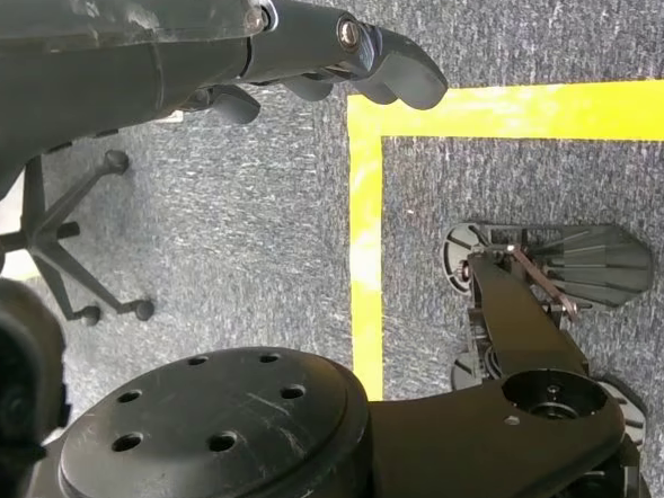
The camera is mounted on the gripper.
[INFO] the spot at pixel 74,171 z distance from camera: 121.7 cm
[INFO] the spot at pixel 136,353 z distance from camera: 128.6 cm
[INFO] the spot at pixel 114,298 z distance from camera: 125.4 cm
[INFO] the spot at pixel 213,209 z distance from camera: 94.2 cm
